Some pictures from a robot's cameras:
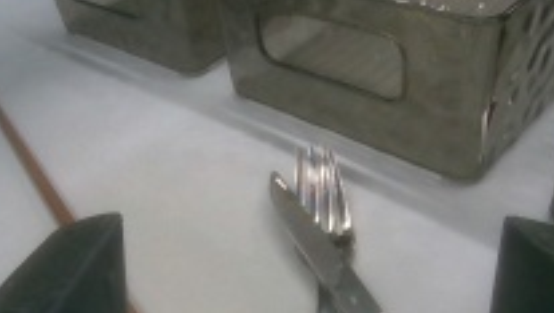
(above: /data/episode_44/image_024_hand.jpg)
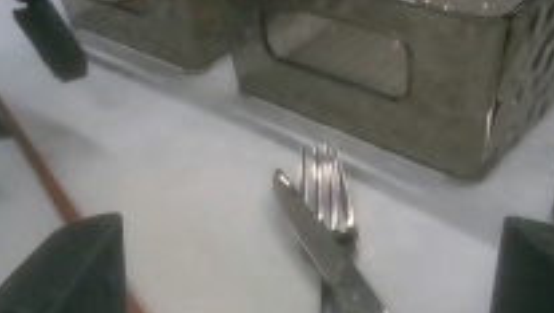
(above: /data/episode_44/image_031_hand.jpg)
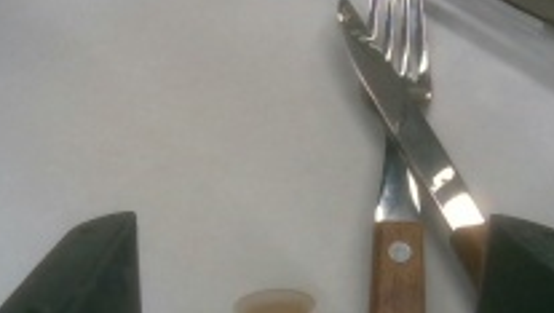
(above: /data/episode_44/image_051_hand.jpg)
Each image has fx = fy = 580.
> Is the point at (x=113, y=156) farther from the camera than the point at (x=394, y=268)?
Yes
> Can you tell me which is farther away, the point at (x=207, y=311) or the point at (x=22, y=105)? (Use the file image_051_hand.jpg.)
point at (x=22, y=105)
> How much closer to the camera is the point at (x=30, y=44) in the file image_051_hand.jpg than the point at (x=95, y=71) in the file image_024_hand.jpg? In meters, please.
0.148
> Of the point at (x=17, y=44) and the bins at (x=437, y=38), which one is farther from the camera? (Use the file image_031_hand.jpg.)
point at (x=17, y=44)
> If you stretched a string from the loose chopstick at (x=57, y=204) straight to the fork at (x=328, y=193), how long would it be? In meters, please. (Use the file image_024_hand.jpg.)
0.130
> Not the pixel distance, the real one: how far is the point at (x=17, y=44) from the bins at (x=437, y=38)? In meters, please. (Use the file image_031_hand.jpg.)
0.324
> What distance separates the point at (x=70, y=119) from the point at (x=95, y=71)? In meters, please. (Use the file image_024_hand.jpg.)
0.056
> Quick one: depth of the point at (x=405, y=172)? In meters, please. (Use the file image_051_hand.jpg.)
0.176
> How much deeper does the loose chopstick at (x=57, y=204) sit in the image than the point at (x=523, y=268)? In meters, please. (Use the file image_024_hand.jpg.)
0.184
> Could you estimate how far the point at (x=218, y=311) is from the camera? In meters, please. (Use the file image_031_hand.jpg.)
0.216
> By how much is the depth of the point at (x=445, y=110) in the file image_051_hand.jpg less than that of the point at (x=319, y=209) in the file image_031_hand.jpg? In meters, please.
0.052
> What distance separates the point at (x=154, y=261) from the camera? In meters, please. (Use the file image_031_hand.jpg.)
0.241
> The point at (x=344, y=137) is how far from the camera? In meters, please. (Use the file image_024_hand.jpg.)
0.291
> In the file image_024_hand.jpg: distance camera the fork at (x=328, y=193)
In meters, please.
0.261
